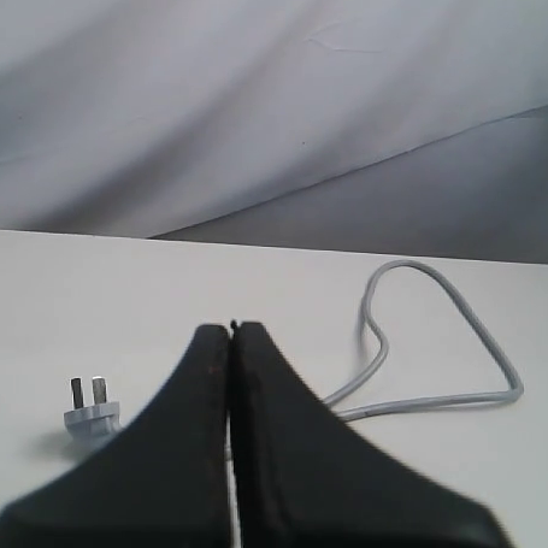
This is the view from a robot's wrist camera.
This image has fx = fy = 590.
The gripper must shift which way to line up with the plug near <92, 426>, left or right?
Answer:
I'd say left.
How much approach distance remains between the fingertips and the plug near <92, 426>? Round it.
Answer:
Approx. 0.22 m.
